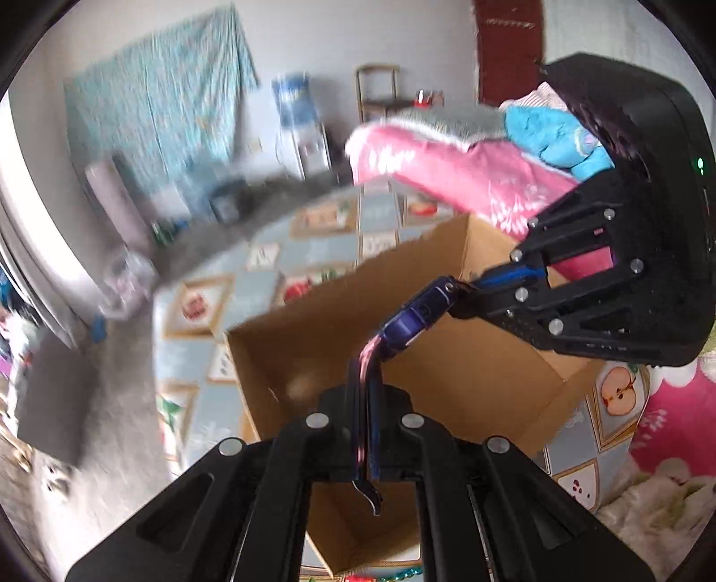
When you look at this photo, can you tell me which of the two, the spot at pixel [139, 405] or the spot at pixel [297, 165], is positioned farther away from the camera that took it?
spot at pixel [297, 165]
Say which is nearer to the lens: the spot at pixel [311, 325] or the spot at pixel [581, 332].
spot at pixel [581, 332]
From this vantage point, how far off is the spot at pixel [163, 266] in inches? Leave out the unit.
51.3
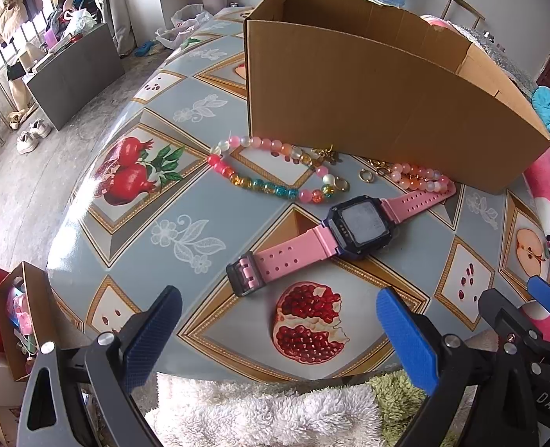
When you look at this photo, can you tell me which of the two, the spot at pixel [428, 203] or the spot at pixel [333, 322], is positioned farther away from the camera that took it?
spot at pixel [428, 203]
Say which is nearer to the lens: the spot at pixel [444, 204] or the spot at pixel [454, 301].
spot at pixel [454, 301]
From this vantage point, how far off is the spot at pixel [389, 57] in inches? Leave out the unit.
4.3
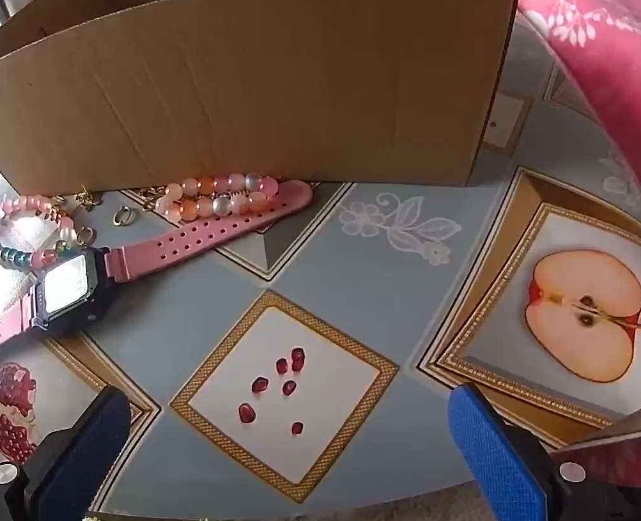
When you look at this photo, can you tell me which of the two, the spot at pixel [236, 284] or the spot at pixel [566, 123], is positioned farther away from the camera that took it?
spot at pixel [566, 123]
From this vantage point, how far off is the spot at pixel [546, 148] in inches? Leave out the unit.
7.7
